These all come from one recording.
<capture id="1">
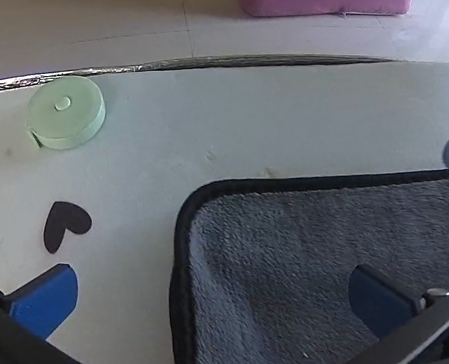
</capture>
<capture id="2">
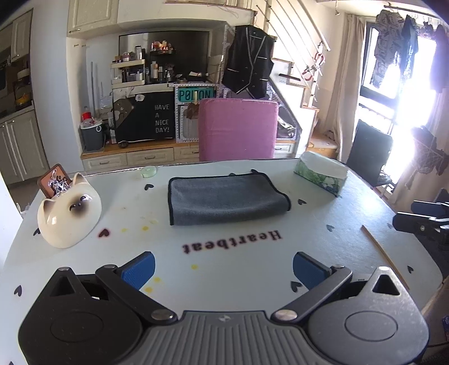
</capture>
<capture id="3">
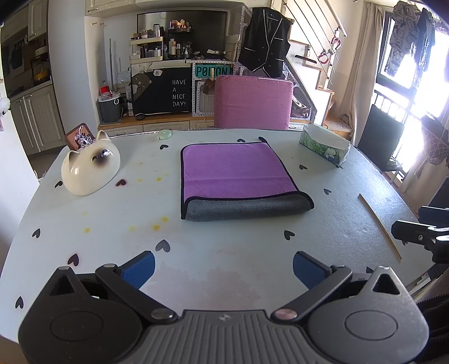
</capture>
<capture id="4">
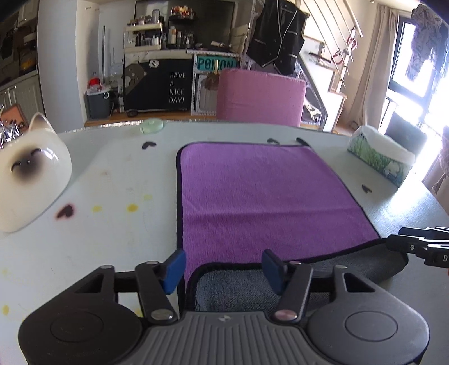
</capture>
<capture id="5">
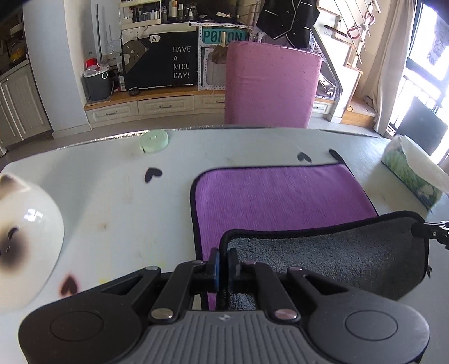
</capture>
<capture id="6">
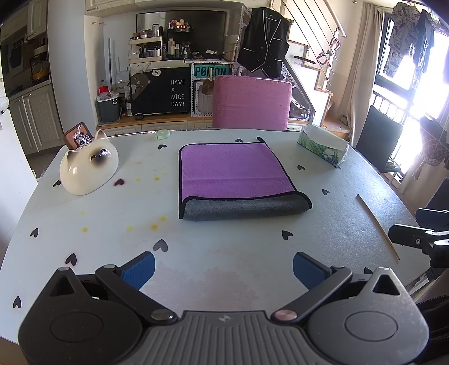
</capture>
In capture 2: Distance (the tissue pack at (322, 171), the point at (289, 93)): 171.4 centimeters
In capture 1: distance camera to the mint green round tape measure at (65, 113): 23.5 centimeters
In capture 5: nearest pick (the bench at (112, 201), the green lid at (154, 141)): the bench
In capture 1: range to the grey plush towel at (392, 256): 20.6 centimeters
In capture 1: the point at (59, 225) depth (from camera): 21.0 centimeters
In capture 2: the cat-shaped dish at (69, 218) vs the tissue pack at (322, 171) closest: the cat-shaped dish
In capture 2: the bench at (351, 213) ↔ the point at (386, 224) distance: 14.2 centimeters
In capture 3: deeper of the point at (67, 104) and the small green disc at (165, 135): the point at (67, 104)
